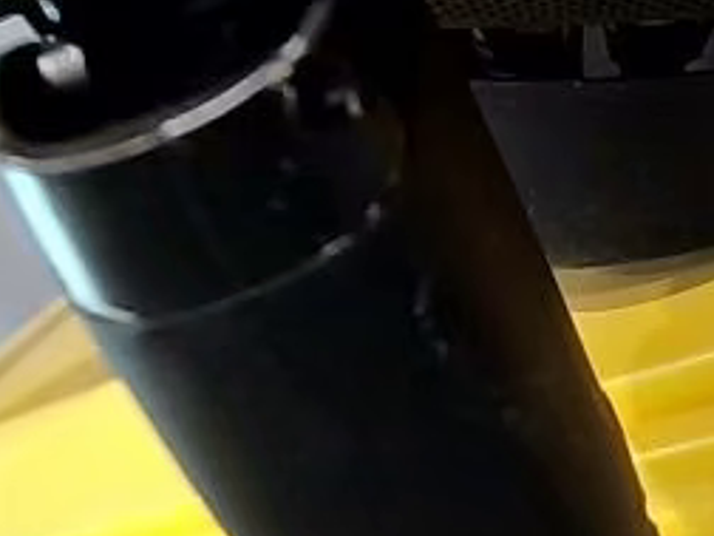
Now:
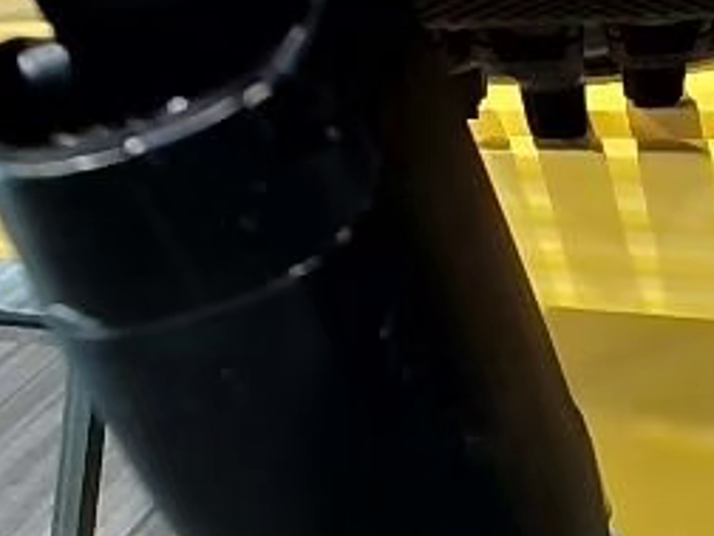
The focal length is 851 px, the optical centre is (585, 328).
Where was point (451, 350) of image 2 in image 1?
on the gripper
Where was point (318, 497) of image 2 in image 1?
on the gripper
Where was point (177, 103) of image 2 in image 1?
on the gripper
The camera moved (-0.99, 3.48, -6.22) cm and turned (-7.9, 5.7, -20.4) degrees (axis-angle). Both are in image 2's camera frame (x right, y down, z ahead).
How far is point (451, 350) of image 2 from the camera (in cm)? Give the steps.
Same point in image 1: it moves with the camera, so can't triangulate
Depth ≈ 6.1 cm
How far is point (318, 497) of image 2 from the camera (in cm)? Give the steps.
Same point in image 1: it moves with the camera, so can't triangulate
Depth ≈ 5.9 cm
